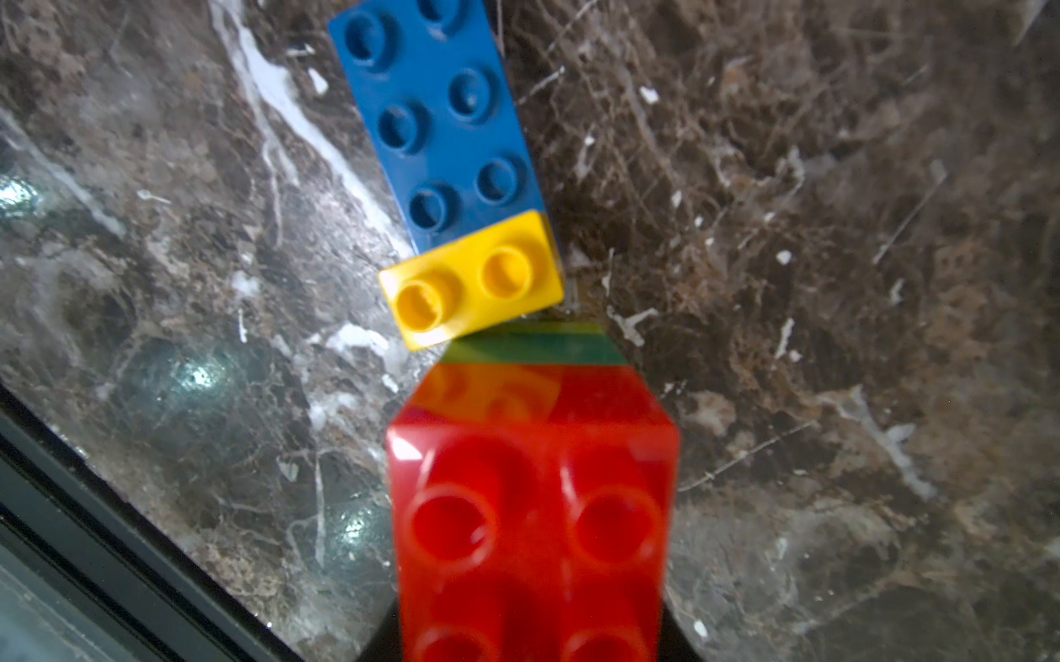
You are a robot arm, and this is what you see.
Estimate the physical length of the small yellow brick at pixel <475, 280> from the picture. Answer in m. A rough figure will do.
0.03 m.
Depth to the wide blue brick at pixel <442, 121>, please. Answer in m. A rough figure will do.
0.08 m.
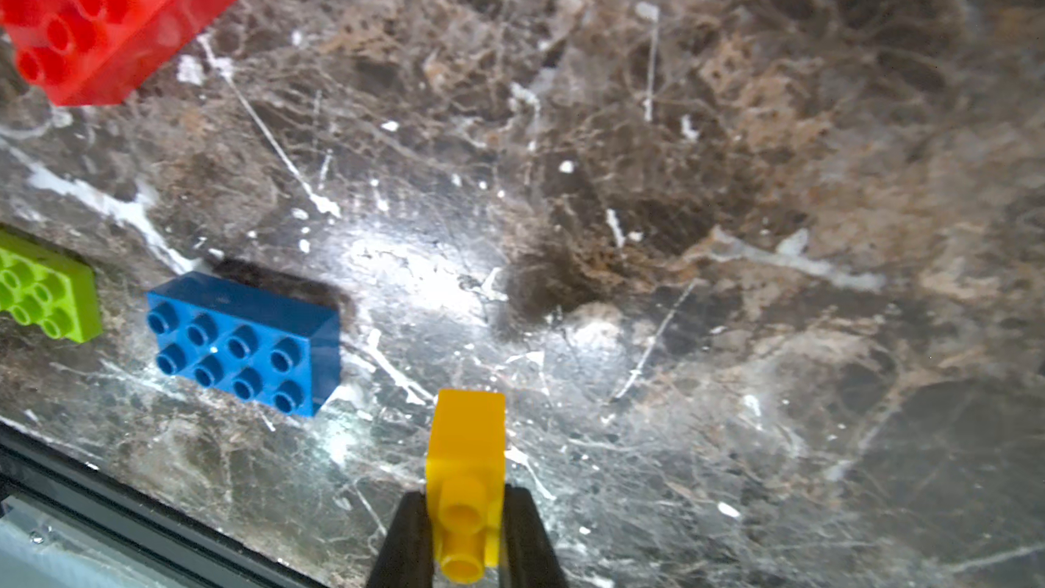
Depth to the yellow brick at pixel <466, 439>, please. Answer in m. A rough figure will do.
0.08 m.
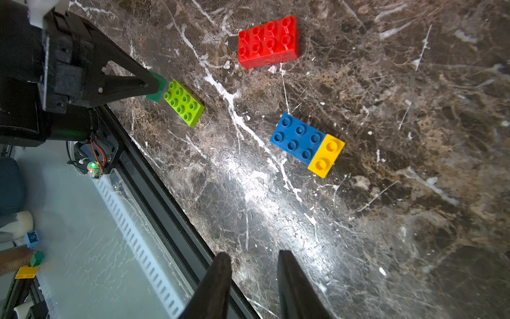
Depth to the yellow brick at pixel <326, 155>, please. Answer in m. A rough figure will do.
0.15 m.
